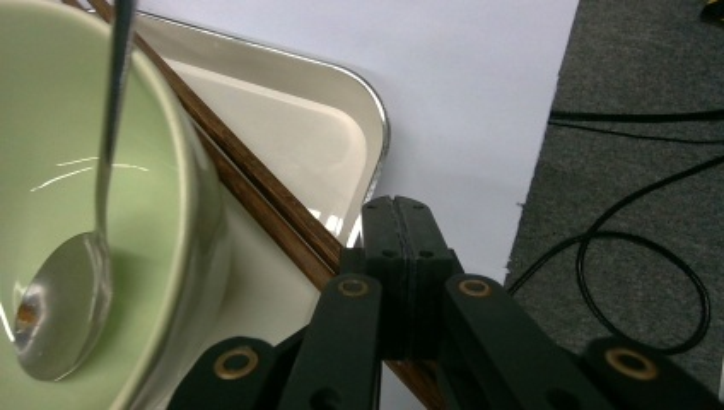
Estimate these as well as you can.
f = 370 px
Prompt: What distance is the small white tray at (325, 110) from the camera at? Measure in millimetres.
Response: Somewhere near 148 mm.

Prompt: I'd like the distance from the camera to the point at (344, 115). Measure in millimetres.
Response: It's about 147 mm away.

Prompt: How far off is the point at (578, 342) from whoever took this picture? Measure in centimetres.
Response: Roughly 68.8 cm.

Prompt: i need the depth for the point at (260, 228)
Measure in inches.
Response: It's about 5.4 in away.

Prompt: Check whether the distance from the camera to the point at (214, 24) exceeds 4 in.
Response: Yes

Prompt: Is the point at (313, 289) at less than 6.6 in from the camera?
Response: Yes

